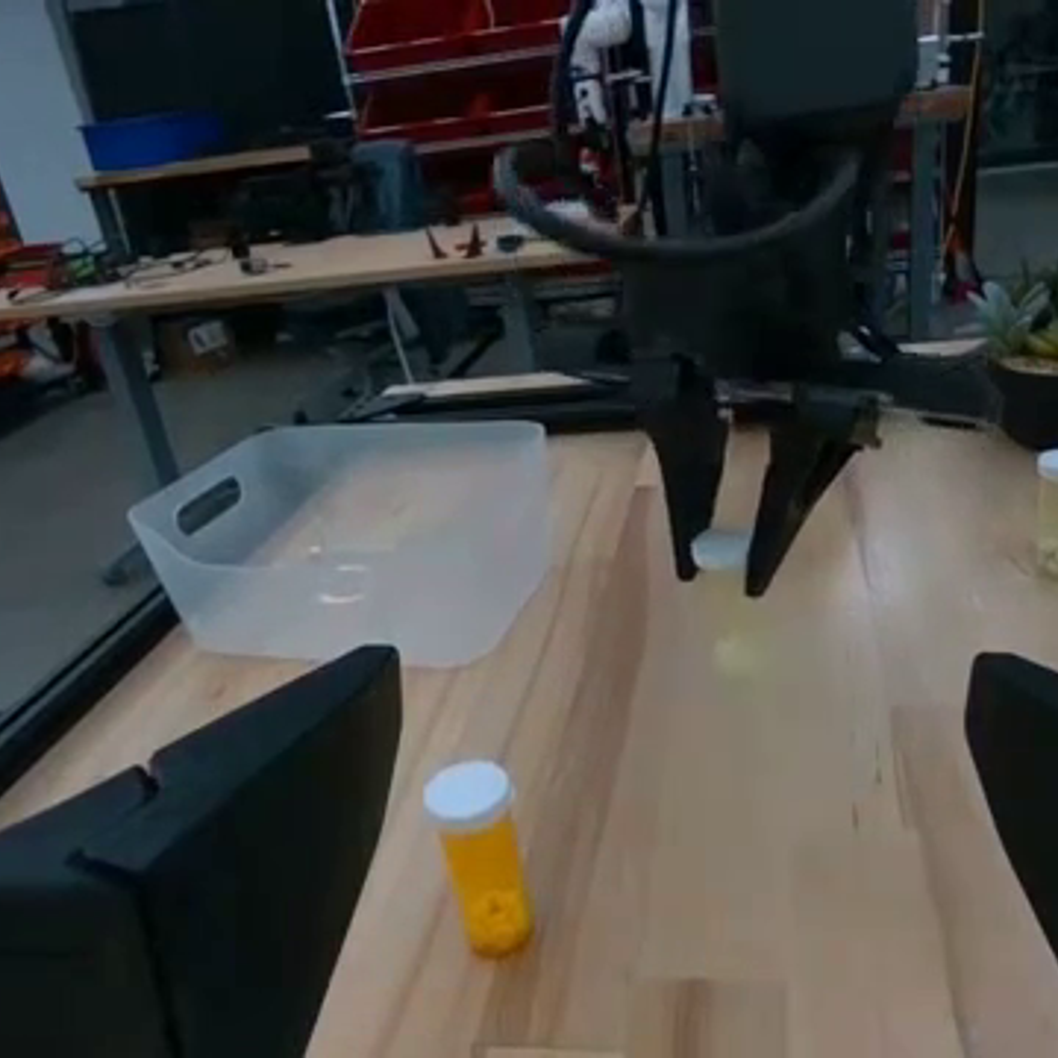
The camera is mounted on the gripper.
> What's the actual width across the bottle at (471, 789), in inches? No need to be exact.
about 1 inch
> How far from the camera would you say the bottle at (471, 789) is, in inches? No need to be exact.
about 11 inches
